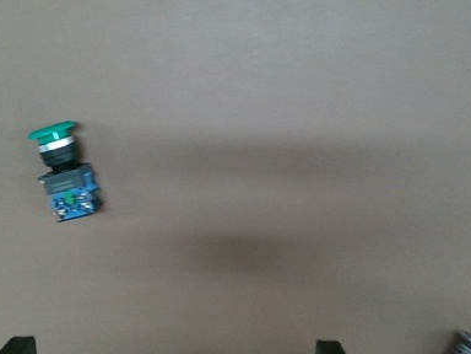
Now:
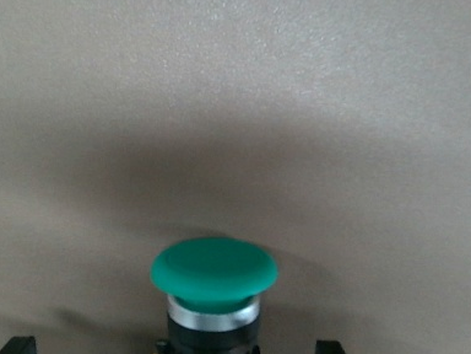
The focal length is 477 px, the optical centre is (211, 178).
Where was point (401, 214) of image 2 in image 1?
[121, 93]
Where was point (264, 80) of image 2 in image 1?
[52, 58]
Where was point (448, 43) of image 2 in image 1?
[113, 22]
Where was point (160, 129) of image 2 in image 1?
[21, 89]
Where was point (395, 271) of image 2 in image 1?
[128, 117]
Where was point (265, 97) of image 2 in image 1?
[55, 64]
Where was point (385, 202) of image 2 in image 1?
[113, 90]
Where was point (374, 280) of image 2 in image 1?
[121, 123]
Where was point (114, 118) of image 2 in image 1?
[4, 90]
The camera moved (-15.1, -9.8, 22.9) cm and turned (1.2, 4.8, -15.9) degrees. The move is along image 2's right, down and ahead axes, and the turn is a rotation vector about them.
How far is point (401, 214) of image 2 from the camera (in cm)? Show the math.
In image 1: (121, 93)
Lens distortion: small
Without the rotation = (121, 93) rotated by (-1.2, -4.8, 15.9) degrees = (106, 75)
Shift in x = 106 − 401 = -295 px
Pixels from centre = 106 − 211 = -105 px
Depth = (focal length × move right − pixels from centre × move ahead) / shift = (477 × (-15.1) − (-105) × 22.9) / (-295) = (-7202.7 − (-2404.5)) / (-295) = -4798.2 / (-295) = 16.3 cm
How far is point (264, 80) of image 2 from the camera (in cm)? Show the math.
In image 1: (52, 58)
Lens distortion: small
Without the rotation = (52, 58) rotated by (-1.2, -4.8, 15.9) degrees = (47, 20)
Shift in x = 47 − 264 = -217 px
Pixels from centre = 47 − 211 = -164 px
Depth = (focal length × move right − pixels from centre × move ahead) / shift = (477 × (-15.1) − (-164) × 22.9) / (-217) = (-7202.7 − (-3755.6)) / (-217) = -3447.1 / (-217) = 15.9 cm
